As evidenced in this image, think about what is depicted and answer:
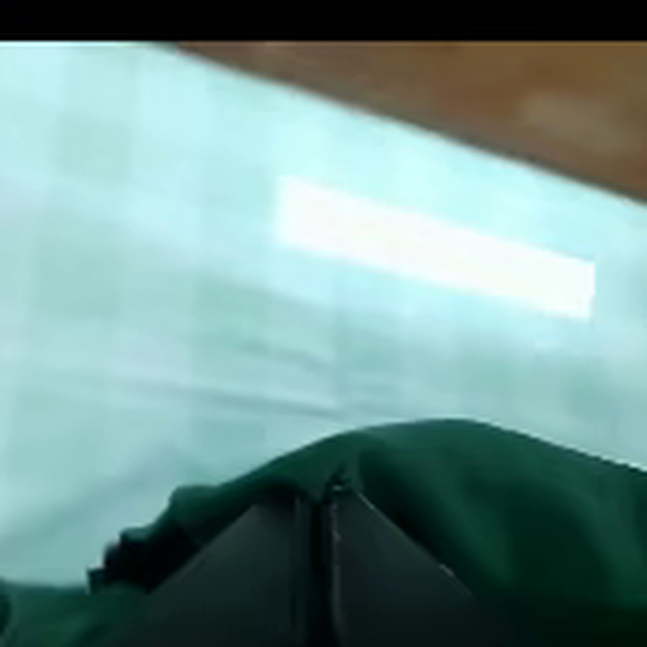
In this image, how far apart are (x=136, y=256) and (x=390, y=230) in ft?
0.512

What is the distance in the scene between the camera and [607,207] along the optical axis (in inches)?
24.64

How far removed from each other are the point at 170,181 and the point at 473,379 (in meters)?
0.197

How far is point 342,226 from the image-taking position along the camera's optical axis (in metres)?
0.508

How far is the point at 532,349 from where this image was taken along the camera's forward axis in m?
0.534

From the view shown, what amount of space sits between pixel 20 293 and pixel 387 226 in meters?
0.214

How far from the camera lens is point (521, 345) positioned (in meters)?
0.531

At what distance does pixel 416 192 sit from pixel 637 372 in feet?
0.596

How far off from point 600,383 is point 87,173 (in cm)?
32.2

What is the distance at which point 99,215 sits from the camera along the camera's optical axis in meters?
0.440

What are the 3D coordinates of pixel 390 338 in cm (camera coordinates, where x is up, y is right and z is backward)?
(-0.8, 3.7, -48.9)

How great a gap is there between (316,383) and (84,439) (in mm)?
123

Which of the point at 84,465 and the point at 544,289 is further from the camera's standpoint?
the point at 544,289

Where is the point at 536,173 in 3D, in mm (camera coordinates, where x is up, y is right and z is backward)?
(100, 142, -605)

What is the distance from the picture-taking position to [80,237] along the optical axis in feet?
1.411

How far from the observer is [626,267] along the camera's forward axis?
0.607 meters

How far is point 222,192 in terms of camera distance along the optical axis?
479 millimetres

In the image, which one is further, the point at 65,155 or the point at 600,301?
the point at 600,301

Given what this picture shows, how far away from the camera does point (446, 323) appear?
512 mm

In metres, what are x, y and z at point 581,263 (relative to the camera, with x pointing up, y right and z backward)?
(0.039, 0.168, -0.588)

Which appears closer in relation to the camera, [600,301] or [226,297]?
[226,297]
